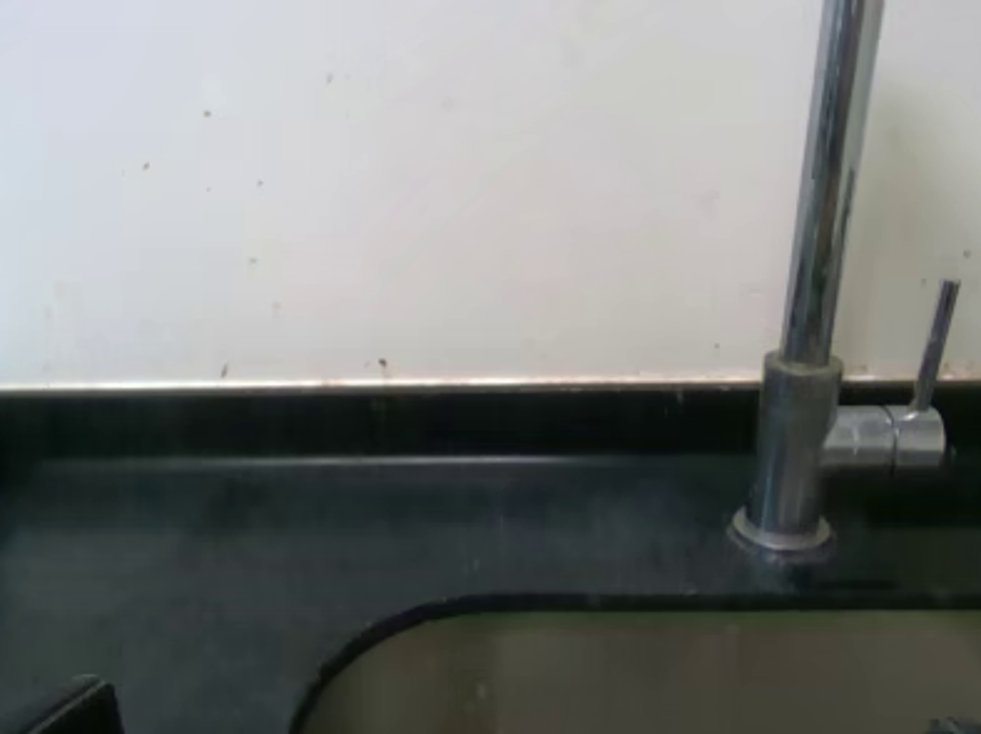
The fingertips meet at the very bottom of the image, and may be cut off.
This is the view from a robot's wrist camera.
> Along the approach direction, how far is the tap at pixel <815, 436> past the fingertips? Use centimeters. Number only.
30.0
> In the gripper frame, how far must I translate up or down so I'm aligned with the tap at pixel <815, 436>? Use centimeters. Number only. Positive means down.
11.5
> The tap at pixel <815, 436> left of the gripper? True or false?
False
